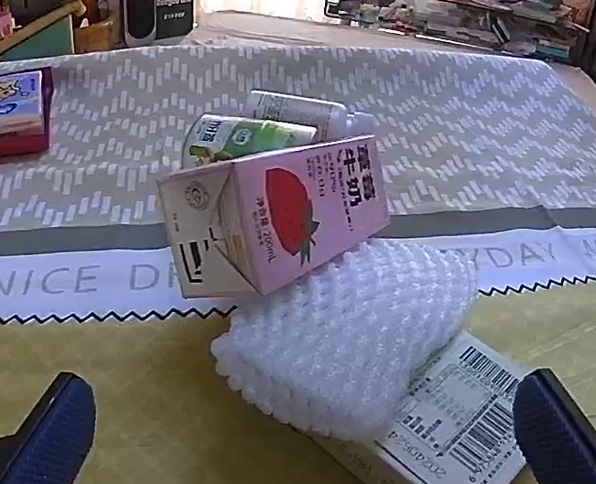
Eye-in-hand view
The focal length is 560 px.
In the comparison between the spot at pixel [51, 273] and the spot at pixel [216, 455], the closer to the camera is the spot at pixel [216, 455].
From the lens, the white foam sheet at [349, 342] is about 7.4 inches away.
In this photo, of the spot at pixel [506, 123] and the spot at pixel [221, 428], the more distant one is the spot at pixel [506, 123].
